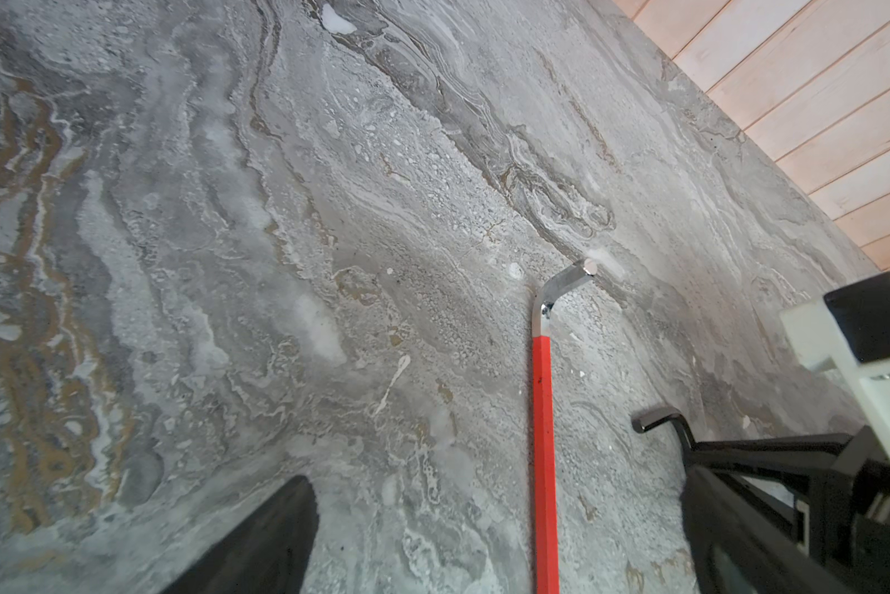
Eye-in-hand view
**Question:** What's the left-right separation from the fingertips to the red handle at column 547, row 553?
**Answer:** My estimate is 2.4 cm to the right.

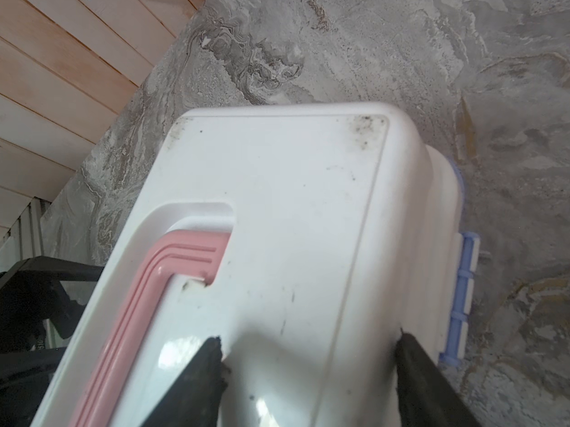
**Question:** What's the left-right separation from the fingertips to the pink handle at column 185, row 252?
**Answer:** My estimate is 4.8 cm to the left.

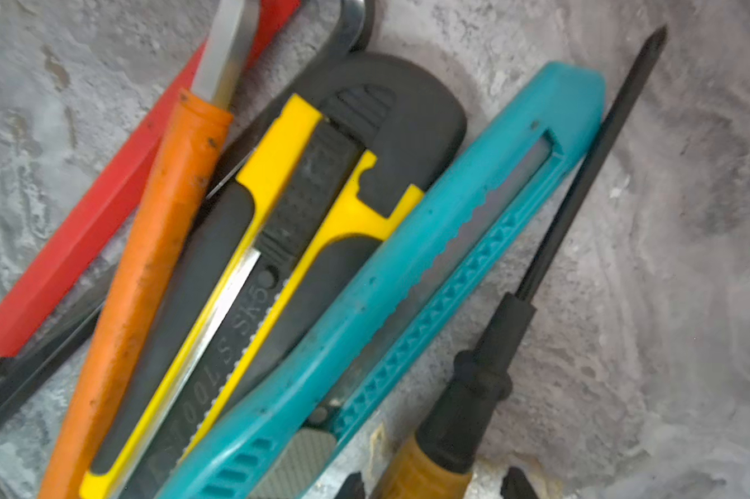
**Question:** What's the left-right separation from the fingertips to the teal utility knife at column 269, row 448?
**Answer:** My estimate is 3.6 cm to the left.

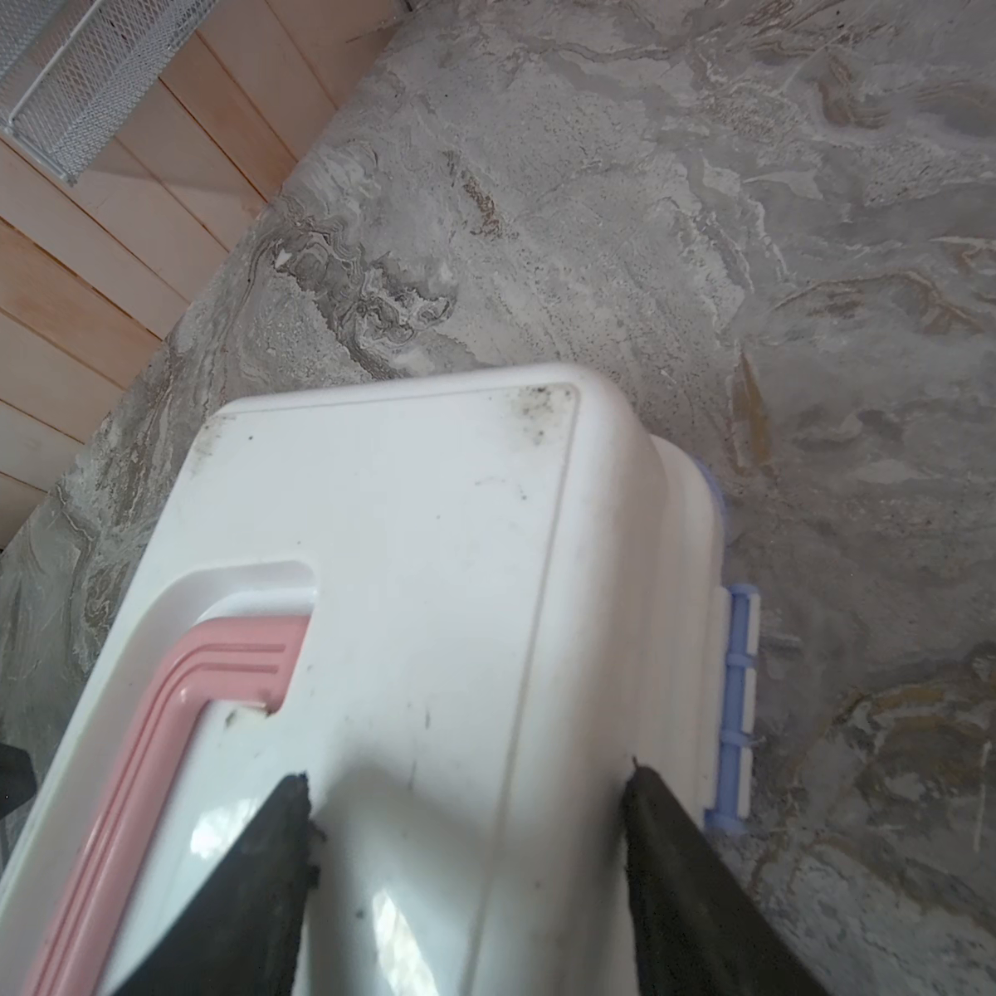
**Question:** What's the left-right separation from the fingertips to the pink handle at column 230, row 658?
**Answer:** My estimate is 5.0 cm to the left.

